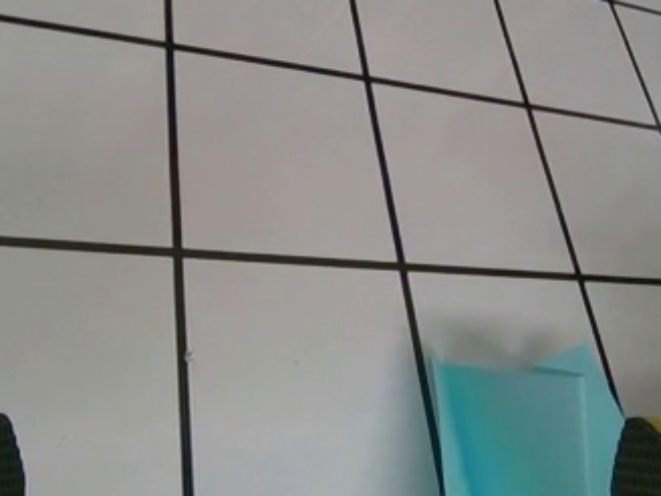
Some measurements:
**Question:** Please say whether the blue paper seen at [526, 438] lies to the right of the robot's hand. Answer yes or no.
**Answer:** yes

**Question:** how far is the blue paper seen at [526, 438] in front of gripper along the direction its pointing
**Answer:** Roughly 0.145 m ahead of the tips.

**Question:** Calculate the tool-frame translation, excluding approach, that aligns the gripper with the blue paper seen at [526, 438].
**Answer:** Go 0.078 m to the right and 0.145 m down.

